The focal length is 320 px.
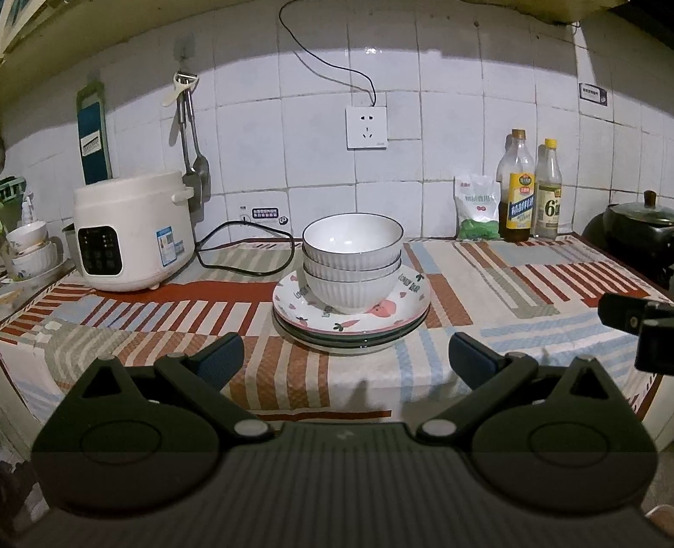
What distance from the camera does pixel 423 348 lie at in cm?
36.0

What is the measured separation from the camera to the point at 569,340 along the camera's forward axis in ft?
1.079

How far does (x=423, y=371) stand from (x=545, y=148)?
0.636 meters

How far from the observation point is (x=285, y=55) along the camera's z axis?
56.9cm

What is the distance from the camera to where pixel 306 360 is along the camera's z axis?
355mm

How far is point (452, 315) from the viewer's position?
416 millimetres

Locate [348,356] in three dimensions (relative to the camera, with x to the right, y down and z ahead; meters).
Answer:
(0.013, 0.094, 0.359)

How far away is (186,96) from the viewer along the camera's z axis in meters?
0.589

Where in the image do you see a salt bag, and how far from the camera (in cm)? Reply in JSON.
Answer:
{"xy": [477, 208], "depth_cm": 66.9}

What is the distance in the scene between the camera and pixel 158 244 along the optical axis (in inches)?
20.18

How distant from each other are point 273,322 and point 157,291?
26.6 cm

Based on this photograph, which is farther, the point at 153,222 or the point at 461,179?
the point at 461,179

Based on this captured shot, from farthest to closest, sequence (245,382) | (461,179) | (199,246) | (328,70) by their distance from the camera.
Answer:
1. (199,246)
2. (461,179)
3. (328,70)
4. (245,382)

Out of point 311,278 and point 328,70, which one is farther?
point 328,70

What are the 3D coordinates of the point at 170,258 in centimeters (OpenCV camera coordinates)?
(-31.3, -2.6, 54.5)

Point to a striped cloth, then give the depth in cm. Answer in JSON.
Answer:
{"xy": [490, 279], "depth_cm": 50.3}

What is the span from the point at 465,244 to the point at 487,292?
224mm

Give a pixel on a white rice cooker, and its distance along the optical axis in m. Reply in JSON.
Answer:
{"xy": [133, 236], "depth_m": 0.466}

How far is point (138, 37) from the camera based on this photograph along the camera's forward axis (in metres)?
0.520

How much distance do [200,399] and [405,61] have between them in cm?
72.3
